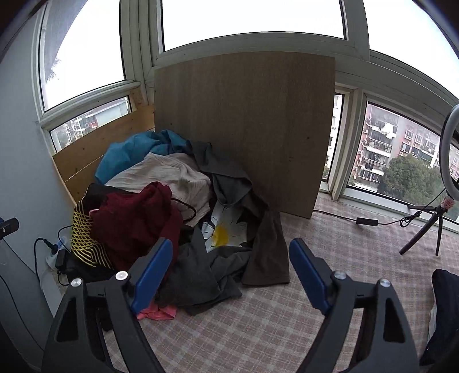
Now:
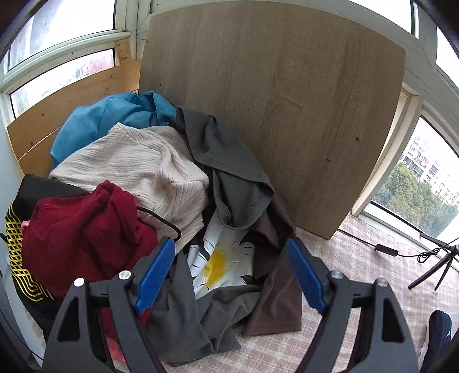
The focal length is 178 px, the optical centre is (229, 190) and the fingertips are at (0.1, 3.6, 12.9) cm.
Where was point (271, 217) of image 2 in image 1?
[253, 199]
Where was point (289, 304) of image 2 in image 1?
[276, 261]
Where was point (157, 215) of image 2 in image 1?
[181, 201]
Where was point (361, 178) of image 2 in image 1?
[319, 166]
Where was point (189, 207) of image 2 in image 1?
[200, 196]
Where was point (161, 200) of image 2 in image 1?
[183, 193]
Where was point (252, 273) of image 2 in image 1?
[246, 240]
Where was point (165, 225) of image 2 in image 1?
[186, 208]
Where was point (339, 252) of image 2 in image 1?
[320, 227]
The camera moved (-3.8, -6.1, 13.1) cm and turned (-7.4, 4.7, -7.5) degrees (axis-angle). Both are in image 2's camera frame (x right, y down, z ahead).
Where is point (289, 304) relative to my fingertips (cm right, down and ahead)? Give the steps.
Same point in image 1: (276, 261)
Lens distortion: too large to triangulate
Estimated depth ≈ 20.3 cm
Right of the camera ≈ 8.5 cm
Down from the camera ≈ 16.1 cm
Offset = (right, down, depth) − fingertips = (8.5, 16.1, 20.3) − (0.1, 3.6, 12.9) = (8.4, 12.5, 7.4) cm
Between the fingers? no
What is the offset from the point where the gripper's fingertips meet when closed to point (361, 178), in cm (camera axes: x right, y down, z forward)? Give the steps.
Same point in image 1: (319, 166)
Lens distortion: too large to triangulate
Estimated depth ≈ 24.5 cm
Right of the camera ≈ 22.8 cm
Down from the camera ≈ -2.1 cm
Offset = (right, down, depth) − fingertips = (22.8, -2.1, 24.5) − (0.1, 3.6, 12.9) = (22.7, -5.7, 11.6) cm
Between the fingers? no
